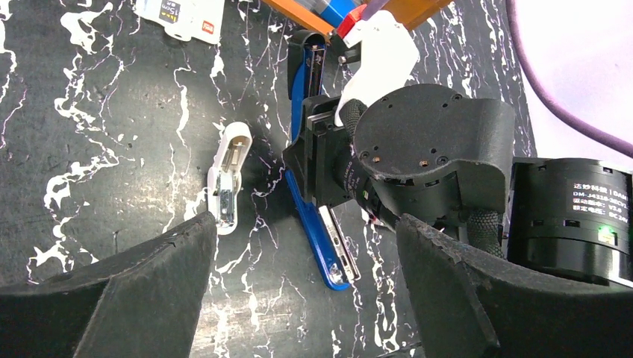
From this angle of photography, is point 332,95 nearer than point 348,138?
No

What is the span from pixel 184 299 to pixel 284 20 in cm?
38.9

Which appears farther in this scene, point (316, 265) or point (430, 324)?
point (316, 265)

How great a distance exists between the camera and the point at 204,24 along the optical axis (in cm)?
35.0

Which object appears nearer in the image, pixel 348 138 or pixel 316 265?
pixel 348 138

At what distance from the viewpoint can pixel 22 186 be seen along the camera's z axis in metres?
0.248

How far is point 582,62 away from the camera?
0.676 meters

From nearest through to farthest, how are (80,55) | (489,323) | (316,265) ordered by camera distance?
(489,323), (80,55), (316,265)

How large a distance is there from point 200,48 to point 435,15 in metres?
0.470

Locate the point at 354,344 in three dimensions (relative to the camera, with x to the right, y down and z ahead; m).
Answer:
(0.052, 0.192, 0.380)

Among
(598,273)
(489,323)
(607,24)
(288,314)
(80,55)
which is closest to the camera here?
(489,323)

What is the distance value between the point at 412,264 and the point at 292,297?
250 mm

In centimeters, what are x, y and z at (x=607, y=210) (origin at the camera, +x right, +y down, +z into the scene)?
(14.9, 1.4, 16.0)

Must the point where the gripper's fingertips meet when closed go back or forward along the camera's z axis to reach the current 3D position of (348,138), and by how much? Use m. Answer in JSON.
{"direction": "forward", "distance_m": 0.102}

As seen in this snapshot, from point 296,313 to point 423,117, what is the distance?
272 millimetres

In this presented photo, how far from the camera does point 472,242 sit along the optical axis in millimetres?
173

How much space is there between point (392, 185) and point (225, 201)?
0.680 feet

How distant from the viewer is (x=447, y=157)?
0.135 meters

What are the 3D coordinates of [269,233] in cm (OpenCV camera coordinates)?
(-4.4, 5.6, 34.9)

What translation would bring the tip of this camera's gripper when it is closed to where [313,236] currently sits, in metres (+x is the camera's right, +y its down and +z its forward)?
(0.005, 0.044, 0.218)

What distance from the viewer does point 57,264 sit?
25.1 centimetres

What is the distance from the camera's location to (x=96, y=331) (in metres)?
0.066

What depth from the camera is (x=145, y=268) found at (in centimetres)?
8.6

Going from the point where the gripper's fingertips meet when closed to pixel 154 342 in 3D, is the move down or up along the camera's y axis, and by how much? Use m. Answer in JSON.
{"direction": "down", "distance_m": 0.028}

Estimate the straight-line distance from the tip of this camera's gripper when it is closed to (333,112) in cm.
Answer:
12.2

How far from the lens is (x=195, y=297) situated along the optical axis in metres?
0.125

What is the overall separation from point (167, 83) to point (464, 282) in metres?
0.325
